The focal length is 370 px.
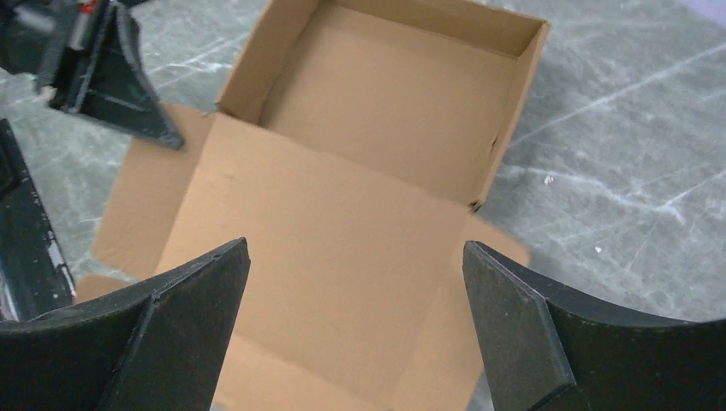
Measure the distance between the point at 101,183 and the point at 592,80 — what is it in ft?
1.854

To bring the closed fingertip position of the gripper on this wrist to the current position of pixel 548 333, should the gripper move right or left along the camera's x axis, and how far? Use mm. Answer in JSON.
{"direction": "right", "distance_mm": 44}

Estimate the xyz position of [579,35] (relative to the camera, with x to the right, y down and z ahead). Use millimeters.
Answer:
(231, -186, 407)

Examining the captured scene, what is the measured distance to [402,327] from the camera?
29.9cm

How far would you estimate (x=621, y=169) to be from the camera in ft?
1.154

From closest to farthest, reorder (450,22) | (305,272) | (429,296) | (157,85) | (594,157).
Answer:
1. (429,296)
2. (305,272)
3. (594,157)
4. (450,22)
5. (157,85)

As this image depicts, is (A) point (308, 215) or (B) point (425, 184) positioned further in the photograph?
(B) point (425, 184)

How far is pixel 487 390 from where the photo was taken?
309 millimetres

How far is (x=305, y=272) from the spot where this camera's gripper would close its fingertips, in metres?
0.184

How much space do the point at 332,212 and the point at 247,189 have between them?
0.083 m

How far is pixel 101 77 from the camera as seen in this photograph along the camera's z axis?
309 mm

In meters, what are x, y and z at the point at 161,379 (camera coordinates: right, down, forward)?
(-0.050, 0.042, 0.087)

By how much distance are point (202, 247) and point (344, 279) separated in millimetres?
137

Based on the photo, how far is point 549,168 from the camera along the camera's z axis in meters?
0.362

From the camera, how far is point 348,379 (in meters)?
0.303

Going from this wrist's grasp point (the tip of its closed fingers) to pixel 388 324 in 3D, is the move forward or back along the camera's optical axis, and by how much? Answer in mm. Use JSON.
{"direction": "forward", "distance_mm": 152}

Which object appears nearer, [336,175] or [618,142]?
[336,175]

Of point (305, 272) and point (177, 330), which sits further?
point (305, 272)

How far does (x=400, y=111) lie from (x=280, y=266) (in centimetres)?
20.6

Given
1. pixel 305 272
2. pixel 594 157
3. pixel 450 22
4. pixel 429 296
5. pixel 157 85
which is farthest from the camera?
pixel 157 85

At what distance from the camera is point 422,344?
0.294 m

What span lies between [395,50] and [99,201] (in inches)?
15.14

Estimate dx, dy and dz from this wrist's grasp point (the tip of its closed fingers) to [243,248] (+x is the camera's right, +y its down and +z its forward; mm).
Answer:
(-44, -1, -3)

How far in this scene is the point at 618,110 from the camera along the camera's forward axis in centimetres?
37.1

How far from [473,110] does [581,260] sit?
0.591 feet

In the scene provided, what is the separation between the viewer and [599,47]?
0.398m

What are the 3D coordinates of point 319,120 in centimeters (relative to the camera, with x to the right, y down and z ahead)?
(-5.5, -9.2, 41.1)
